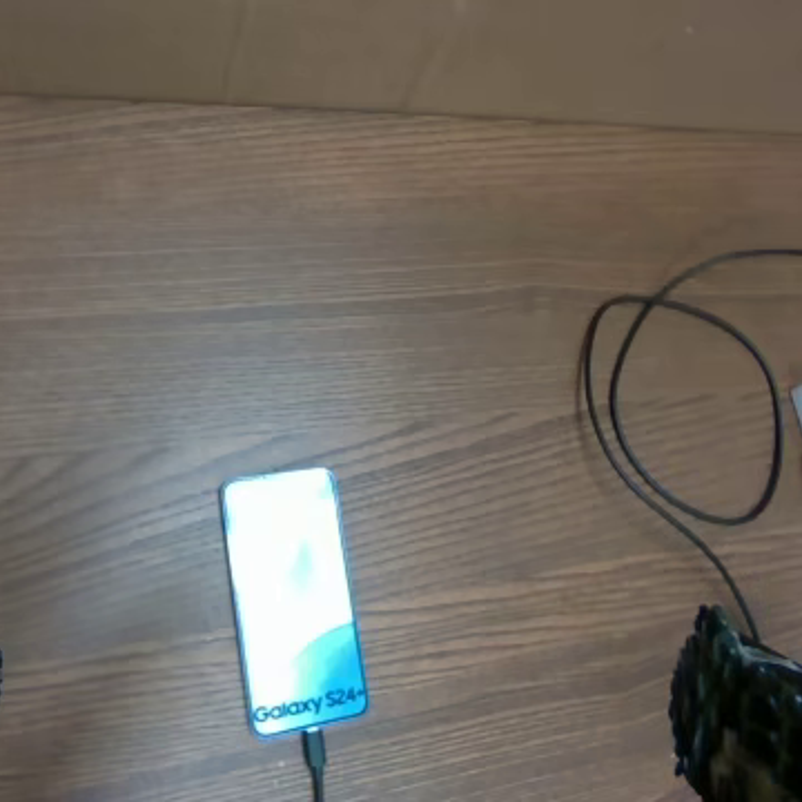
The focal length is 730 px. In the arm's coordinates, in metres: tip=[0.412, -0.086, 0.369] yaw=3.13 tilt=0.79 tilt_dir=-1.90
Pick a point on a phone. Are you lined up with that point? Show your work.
Phone: at (301, 649)
Spot straight below the gripper: (149, 621)
Gap right in the image ≈ 0.094 m
Gap up in the image ≈ -0.016 m
Image right, in the arm's axes = (cos(yaw), sin(yaw)) = (cos(3.13), sin(3.13)) = (-1.000, 0.012)
Image up, in the arm's axes = (-sin(yaw), cos(yaw)) = (-0.012, -1.000)
Move = gap right × image right + gap up × image up = 0.094 × (-1.000, 0.012) + (-0.016) × (-0.012, -1.000) = (-0.094, 0.017) m
Goal = tip + move = (0.412, -0.086) + (-0.094, 0.017) = (0.318, -0.069) m
Distance to move = √((-0.094)² + 0.017²) = 0.096 m
Lined up (within 0.02 m)? 0.096 ≥ 0.02, so no
